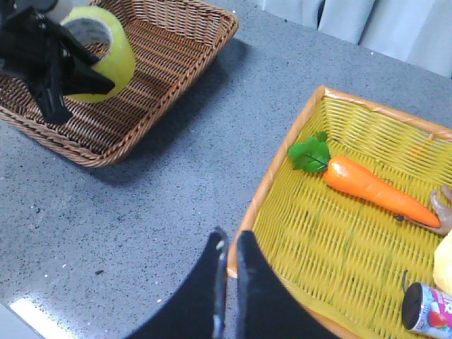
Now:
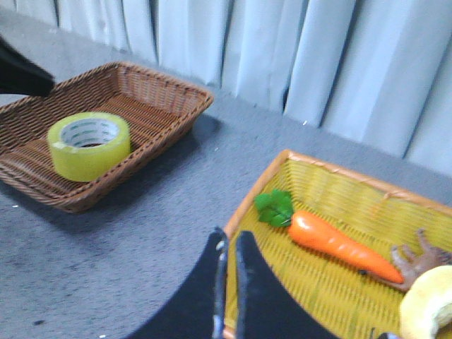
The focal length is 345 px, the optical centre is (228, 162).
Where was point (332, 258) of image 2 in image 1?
[368, 202]
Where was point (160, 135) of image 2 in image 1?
[185, 77]
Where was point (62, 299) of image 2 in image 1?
[115, 249]
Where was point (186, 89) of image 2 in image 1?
[208, 11]
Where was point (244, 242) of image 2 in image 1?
on the gripper
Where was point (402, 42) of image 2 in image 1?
out of view
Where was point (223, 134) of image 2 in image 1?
[251, 61]
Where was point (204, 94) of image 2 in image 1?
[228, 18]
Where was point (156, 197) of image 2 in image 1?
[188, 142]
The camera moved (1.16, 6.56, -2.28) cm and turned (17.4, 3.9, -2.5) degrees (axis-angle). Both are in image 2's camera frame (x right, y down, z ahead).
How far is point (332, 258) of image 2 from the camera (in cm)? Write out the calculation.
Match in image 1: (368, 202)
Lens distortion: small
With the camera's turn undone = (368, 202) rotated by (-17.4, -3.9, 2.5) degrees = (348, 319)
Disparity in y = 319 − 258 = 61 px
Pixels from centre = 319 − 162 = 157 px
Depth = (focal length × move down − pixels from centre × move ahead) / disparity = (345 × 6.56 − 157 × (-2.28)) / 61 = (2263.2 − (-357.96)) / 61 = 2621.16 / 61 = 43.0 cm
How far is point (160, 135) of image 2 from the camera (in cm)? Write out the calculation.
Match in image 1: (185, 77)
Lens distortion: small
With the camera's turn undone = (185, 77) rotated by (-17.4, -3.9, 2.5) degrees = (164, 181)
Disparity in y = 181 − 135 = 46 px
Pixels from centre = 181 − 162 = 19 px
Depth = (focal length × move down − pixels from centre × move ahead) / disparity = (345 × 6.56 − 19 × (-2.28)) / 46 = (2263.2 − (-43.32)) / 46 = 2306.52 / 46 = 50.1 cm
